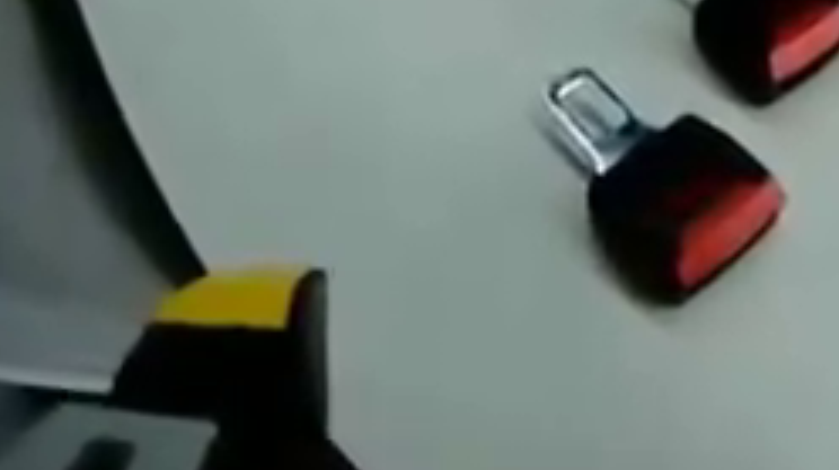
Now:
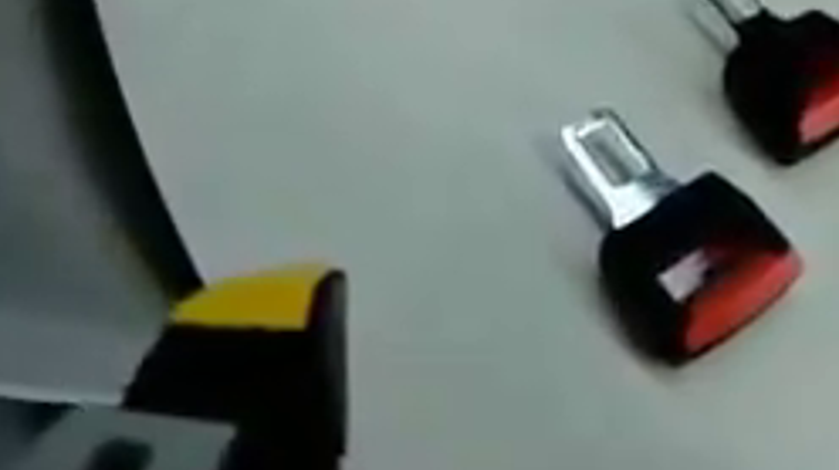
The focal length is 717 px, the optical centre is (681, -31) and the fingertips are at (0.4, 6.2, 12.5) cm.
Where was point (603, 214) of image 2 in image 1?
[586, 164]
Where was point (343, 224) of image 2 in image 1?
[336, 203]
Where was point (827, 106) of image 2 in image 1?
[794, 46]
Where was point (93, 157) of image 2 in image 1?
[96, 164]
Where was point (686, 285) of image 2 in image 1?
[673, 223]
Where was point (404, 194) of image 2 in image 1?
[392, 168]
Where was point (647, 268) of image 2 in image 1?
[634, 211]
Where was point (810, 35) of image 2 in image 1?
out of view
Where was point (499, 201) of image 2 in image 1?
[483, 165]
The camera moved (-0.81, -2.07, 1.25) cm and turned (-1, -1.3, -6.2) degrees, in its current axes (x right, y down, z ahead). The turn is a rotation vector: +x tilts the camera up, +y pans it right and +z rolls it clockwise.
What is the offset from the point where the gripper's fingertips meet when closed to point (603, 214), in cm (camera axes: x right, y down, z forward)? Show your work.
Same point in image 1: (586, 164)
Lens distortion: small
Corrected for the turn = (586, 164) rotated by (1, 1.3, 6.2) degrees = (583, 140)
Disparity in y = 140 − 214 = -74 px
Pixels from centre = 140 − (-31) = 171 px
Depth = (focal length × move down − pixels from centre × move ahead) / disparity = (717 × (-2.07) − 171 × 1.25) / (-74) = (-1484.19 − 213.75) / (-74) = -1697.94 / (-74) = 22.9 cm
Right of the camera ≈ -2.6 cm
Down from the camera ≈ 8.2 cm
From the fingertips = (right, down, depth) − fingertips = (-2.6, 8.2, 22.9) − (0.4, 6.2, 12.5) = (-3.0, 2.0, 10.4) cm
Between the fingers? no
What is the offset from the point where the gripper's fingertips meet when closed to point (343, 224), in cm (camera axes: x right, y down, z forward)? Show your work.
Same point in image 1: (336, 203)
Lens distortion: too large to triangulate
Depth by eye ≈ 20.7 cm
Right of the camera ≈ -11.1 cm
Down from the camera ≈ 8.4 cm
From the fingertips = (right, down, depth) − fingertips = (-11.1, 8.4, 20.7) − (0.4, 6.2, 12.5) = (-11.5, 2.2, 8.2) cm
Between the fingers? no
